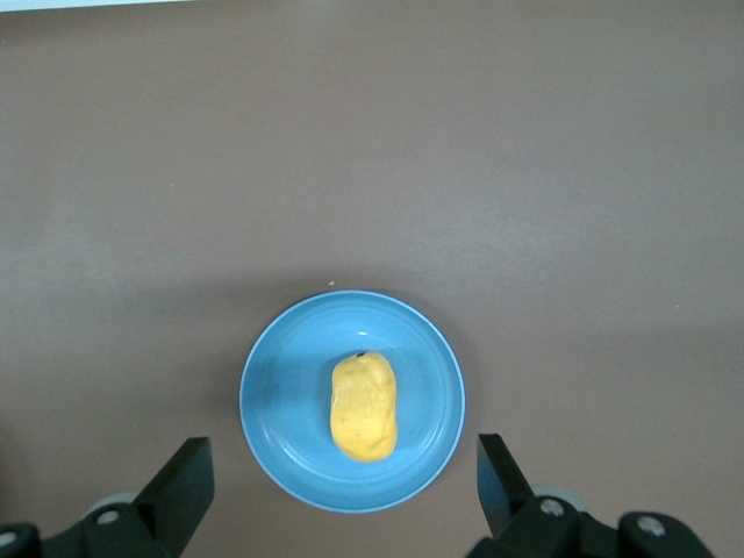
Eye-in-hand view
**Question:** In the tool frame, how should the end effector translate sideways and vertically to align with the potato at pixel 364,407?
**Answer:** 0.2 in to the right; 2.6 in down.

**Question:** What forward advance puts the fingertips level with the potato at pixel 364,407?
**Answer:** 7.7 in.

